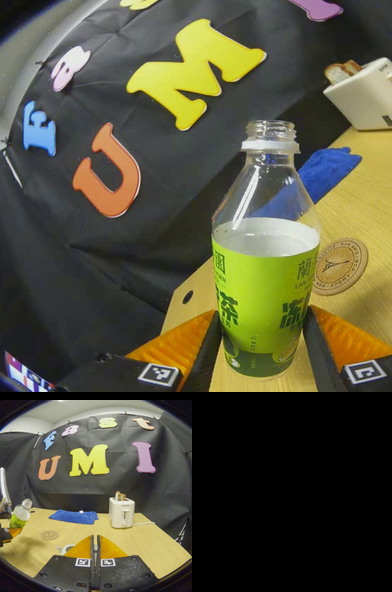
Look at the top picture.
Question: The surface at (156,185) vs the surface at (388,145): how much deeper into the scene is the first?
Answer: 12.8 in

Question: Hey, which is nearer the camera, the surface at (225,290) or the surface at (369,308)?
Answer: the surface at (225,290)

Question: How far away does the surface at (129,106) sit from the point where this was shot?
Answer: 24.2 in

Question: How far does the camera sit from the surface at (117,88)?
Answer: 23.9 in

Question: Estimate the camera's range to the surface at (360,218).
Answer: 10.2 in

